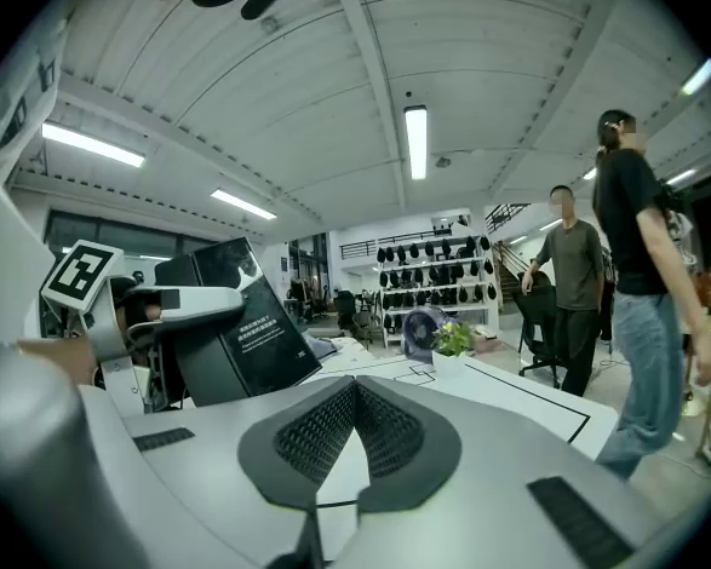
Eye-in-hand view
| the spot at (313, 133) distance to camera | 5.7 feet. |
| the spot at (361, 213) vs the black box @ (236, 333) farther | The spot at (361, 213). |
| depth reading for the spot at (314, 125) | 5.3 feet. |
